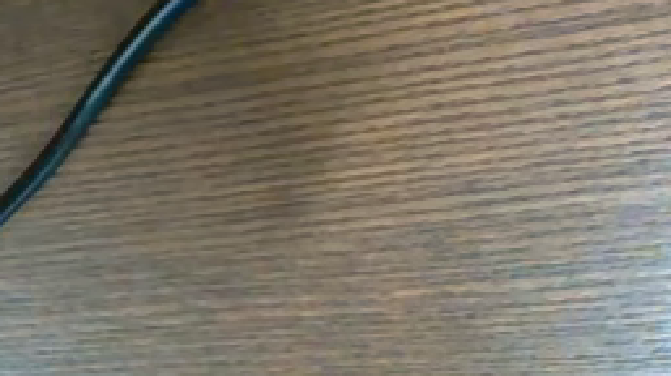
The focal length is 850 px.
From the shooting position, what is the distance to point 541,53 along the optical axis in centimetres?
15.7

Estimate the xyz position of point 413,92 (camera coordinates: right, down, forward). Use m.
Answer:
(0.014, -0.018, 0.161)

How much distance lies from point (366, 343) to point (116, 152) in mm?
64

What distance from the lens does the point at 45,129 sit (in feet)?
0.559

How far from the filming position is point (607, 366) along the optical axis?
0.548 feet

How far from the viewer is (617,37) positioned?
0.508 ft

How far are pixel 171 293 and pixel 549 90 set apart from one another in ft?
0.277

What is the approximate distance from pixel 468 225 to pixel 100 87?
77 millimetres

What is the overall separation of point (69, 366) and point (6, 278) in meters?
0.024

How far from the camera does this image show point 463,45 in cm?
15.8

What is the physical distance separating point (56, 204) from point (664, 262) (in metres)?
0.119

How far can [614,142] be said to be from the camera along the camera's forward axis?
0.158m

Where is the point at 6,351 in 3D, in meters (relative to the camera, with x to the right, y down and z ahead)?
(-0.074, 0.037, 0.182)

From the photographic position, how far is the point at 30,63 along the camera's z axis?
16.8 centimetres

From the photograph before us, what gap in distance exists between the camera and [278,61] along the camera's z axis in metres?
0.162

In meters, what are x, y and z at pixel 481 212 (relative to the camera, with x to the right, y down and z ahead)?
(0.027, 0.005, 0.164)

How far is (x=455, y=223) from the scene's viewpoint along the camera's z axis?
16.5 centimetres

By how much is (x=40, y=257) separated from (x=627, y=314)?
0.118 metres
